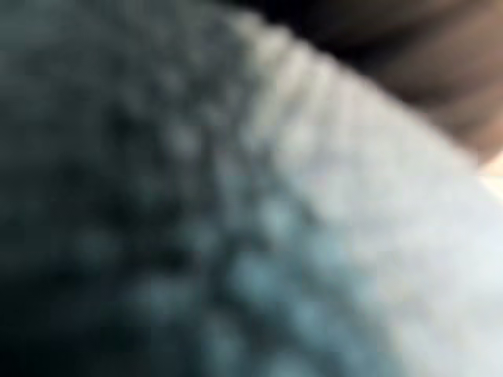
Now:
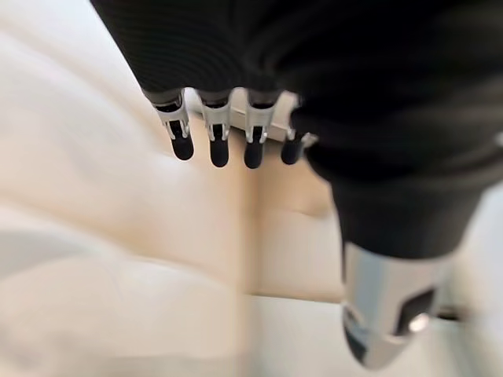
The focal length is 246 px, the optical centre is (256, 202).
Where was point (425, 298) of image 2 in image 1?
on the gripper
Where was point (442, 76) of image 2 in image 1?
moved
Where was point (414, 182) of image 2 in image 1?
moved
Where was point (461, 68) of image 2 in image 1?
moved
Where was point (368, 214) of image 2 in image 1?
on the gripper
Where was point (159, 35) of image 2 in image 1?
moved
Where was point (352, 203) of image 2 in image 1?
on the gripper
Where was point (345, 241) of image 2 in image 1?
on the gripper
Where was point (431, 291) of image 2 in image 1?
on the gripper
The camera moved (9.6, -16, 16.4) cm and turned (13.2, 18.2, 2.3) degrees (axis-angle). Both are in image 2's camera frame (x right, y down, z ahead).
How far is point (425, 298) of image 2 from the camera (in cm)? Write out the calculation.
Match in image 1: it moves with the camera, so can't triangulate
Depth ≈ 7.1 cm
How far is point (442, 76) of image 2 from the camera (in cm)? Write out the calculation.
Match in image 1: it moved, so can't triangulate
Depth ≈ 4.6 cm
